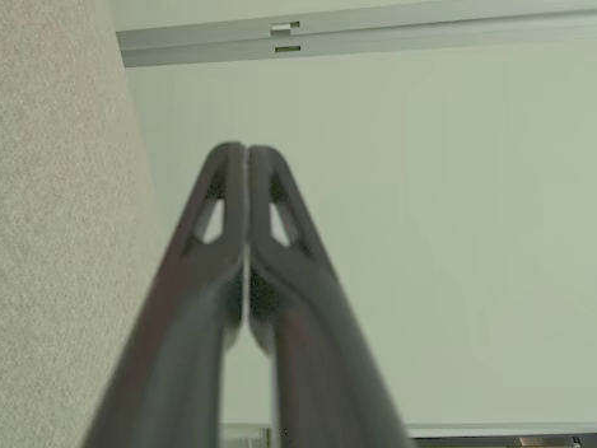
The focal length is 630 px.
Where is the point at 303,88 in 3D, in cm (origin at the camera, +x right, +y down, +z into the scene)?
(0.8, -18.7, 85.1)

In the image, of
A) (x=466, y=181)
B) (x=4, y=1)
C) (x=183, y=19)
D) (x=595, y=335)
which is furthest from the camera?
(x=595, y=335)

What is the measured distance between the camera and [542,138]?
2.920ft

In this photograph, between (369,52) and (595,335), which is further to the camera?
(595,335)

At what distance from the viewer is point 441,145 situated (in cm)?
91.0

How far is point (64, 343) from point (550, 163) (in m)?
0.795

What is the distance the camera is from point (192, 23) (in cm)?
77.1

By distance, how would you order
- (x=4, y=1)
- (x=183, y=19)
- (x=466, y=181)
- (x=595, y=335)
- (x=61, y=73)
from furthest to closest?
(x=595, y=335)
(x=466, y=181)
(x=183, y=19)
(x=61, y=73)
(x=4, y=1)

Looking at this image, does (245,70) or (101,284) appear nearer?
(101,284)

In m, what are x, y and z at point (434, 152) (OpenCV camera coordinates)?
(0.194, -0.105, 0.916)

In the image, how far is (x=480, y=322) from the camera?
115.6 centimetres

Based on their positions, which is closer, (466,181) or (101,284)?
(101,284)

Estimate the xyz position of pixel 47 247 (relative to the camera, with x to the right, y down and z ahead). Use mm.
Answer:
(-110, 11, 265)

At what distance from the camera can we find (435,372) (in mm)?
1262

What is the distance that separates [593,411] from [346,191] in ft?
2.317

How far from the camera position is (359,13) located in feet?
2.501

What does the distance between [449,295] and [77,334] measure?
89.7cm

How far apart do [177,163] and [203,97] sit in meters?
0.131

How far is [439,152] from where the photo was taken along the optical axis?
916mm

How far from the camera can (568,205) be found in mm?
965

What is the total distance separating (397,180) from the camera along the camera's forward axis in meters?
0.955

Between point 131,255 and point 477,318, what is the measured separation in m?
0.881

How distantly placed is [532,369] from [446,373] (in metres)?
0.152
